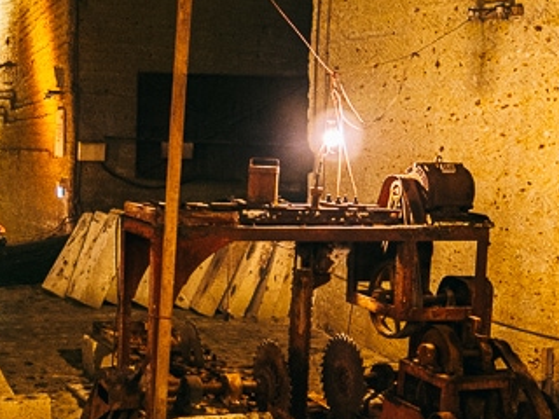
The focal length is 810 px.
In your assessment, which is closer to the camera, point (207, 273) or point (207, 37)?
point (207, 273)

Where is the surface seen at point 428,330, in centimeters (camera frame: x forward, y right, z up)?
(508, 88, -74)

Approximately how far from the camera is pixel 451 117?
724 cm

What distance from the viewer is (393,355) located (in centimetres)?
784

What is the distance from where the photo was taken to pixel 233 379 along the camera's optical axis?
193 inches

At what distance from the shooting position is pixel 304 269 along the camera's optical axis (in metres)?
4.99

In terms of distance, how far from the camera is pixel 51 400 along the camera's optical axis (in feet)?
19.9

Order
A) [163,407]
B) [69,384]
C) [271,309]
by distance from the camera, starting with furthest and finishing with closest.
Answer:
[271,309]
[69,384]
[163,407]

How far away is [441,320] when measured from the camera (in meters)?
5.01

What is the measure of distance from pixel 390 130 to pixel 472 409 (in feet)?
11.5

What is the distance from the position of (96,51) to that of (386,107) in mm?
6142

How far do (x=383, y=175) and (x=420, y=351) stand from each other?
3305mm

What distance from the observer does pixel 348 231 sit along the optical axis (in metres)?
4.69

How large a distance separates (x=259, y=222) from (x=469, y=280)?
147 cm

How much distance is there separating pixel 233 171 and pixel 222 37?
231cm

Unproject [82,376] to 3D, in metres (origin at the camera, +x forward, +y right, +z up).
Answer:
(7.14, -1.79, -1.52)

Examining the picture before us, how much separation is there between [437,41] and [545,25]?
1.18 metres

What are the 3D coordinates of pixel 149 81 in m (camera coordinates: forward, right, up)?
(13.36, -2.17, 2.14)

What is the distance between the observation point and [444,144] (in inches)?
289

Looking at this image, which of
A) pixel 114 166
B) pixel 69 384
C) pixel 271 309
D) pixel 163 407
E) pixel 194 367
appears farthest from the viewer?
pixel 114 166

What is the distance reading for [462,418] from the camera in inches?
197

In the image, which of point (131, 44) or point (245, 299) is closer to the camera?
point (245, 299)

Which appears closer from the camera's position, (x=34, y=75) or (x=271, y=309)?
(x=271, y=309)
